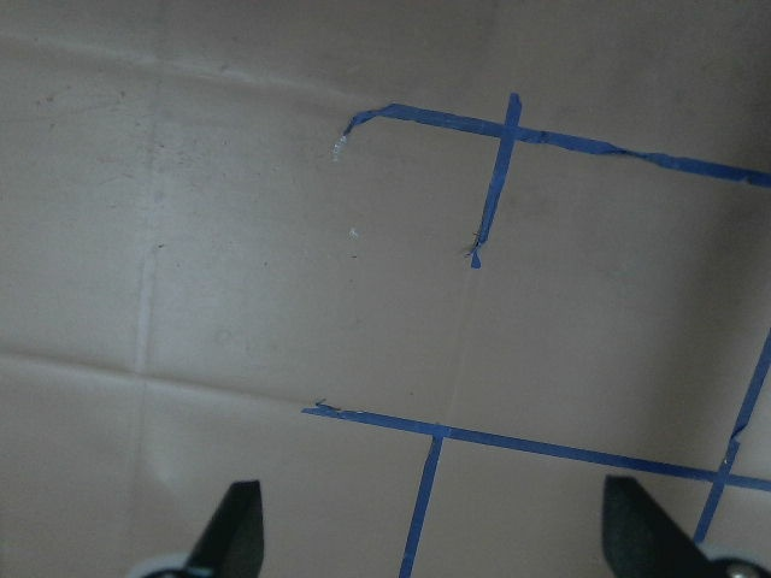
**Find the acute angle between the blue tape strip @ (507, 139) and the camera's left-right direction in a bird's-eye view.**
78°.

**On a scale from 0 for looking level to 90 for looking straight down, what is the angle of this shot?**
76°.

